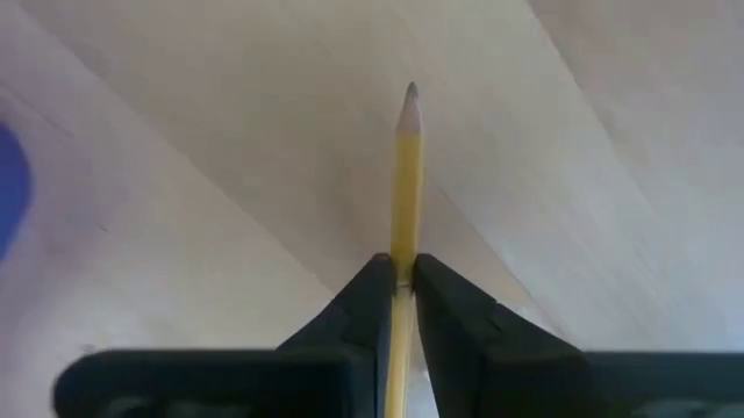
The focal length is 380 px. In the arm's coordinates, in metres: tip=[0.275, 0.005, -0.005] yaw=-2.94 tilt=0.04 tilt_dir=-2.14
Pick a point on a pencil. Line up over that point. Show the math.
Pencil: at (406, 174)
Spot straight below the gripper: (404, 260)
Offset right in the image ≈ 0.000 m
Offset up in the image ≈ 0.028 m
Image right, in the arm's axes = (cos(yaw), sin(yaw)) = (cos(-2.94), sin(-2.94)) = (-0.980, -0.200)
Image up, in the arm's axes = (-sin(yaw), cos(yaw)) = (0.200, -0.980)
Move = offset right × image right + offset up × image up = 0.000 × (-0.980, -0.200) + 0.028 × (0.200, -0.980) = (0.006, -0.027) m
Goal = tip + move = (0.275, 0.005) + (0.006, -0.027) = (0.281, -0.022) m
Distance to move = √(0.006² + (-0.027)²) = 0.028 m
Lined up already (within 0.02 m)? 0.028 ≥ 0.02, so no
